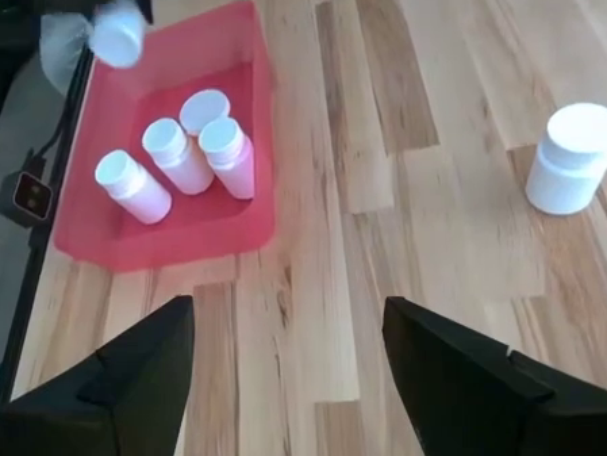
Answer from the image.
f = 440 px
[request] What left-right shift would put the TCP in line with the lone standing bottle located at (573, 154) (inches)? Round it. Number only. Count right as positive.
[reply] 7
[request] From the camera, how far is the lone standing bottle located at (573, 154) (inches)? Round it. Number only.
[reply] 10
